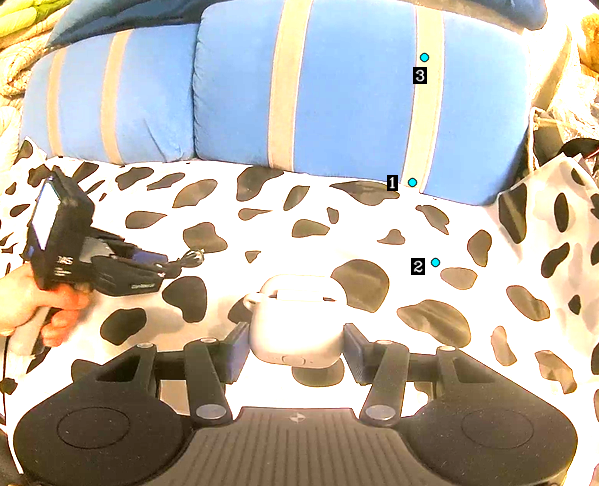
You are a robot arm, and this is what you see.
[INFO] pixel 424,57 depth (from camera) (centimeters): 33.3
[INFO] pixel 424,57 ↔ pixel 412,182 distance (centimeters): 20.6
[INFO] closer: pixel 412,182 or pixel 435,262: pixel 435,262
